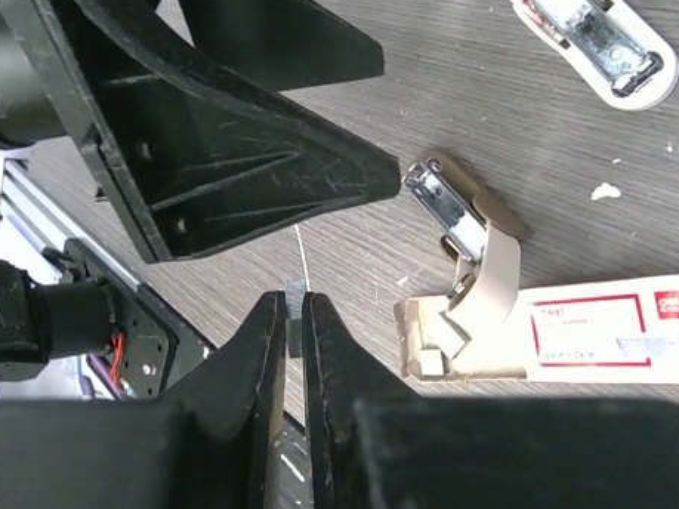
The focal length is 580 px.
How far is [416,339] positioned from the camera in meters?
0.295

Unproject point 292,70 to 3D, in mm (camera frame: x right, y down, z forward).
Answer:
(-20, -77, 240)

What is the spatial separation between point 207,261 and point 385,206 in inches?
6.38

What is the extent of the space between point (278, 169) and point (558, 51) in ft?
0.429

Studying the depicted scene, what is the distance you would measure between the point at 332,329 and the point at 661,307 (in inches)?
5.97

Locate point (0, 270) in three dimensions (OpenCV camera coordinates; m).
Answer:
(-0.250, 0.012, 0.413)

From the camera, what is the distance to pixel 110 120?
0.492 ft

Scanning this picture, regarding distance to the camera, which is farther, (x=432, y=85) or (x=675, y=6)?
(x=432, y=85)

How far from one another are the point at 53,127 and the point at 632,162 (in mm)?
213

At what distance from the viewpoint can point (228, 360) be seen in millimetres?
98

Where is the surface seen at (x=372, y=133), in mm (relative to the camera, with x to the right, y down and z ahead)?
(17, -65, 311)

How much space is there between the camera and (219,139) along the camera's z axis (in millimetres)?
171

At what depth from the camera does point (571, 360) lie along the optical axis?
0.237 metres

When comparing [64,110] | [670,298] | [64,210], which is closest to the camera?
[64,110]

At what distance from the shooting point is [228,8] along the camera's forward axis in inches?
8.66

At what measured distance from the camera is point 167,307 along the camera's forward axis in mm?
453

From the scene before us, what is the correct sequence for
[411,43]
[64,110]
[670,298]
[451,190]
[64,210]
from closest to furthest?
[64,110] → [670,298] → [451,190] → [411,43] → [64,210]

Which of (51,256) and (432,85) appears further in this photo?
(51,256)

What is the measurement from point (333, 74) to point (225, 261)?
0.632ft

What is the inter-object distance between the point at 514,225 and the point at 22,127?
19.5cm

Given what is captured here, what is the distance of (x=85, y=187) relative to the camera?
541 mm

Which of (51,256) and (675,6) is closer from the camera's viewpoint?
(675,6)

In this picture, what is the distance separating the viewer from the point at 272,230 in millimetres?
189
